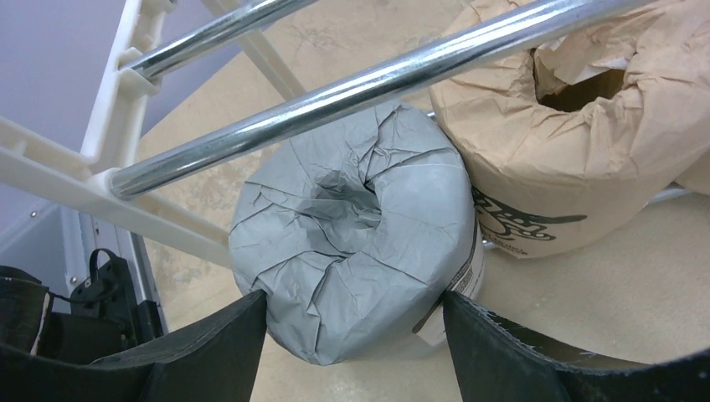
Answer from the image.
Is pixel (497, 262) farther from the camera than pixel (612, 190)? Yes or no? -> yes
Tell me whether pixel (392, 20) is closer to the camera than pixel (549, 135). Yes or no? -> no
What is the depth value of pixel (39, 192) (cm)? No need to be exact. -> 11
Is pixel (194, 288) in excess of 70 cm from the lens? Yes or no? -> no
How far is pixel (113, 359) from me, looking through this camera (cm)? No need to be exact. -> 7
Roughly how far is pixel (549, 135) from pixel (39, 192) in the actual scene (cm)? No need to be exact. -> 16
